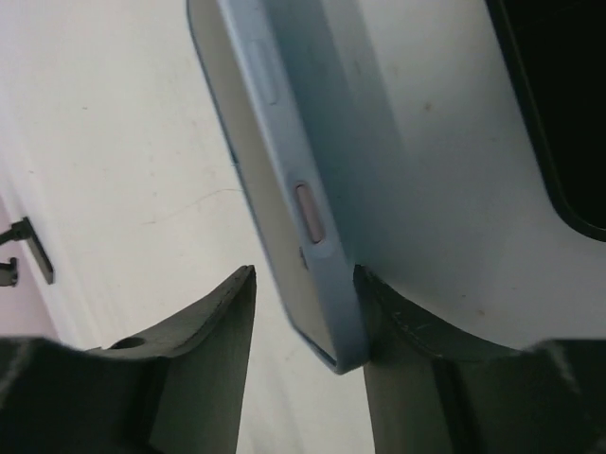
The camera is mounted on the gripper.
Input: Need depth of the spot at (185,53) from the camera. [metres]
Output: 0.189
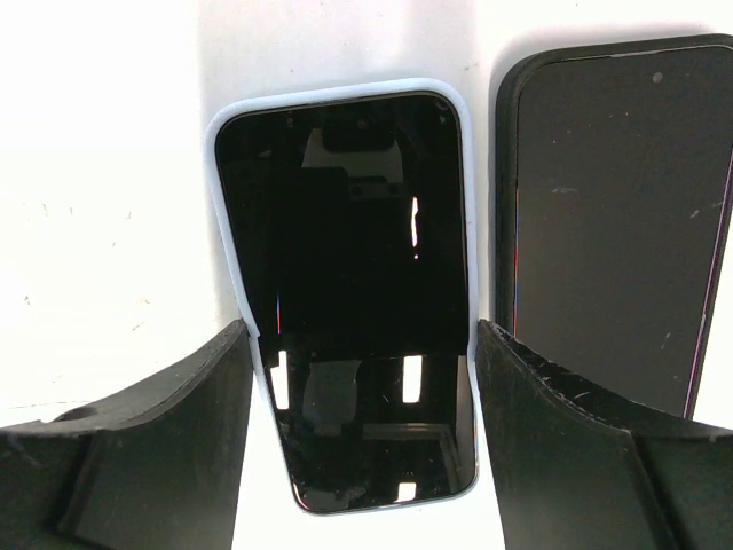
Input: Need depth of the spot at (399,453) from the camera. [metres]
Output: 0.163
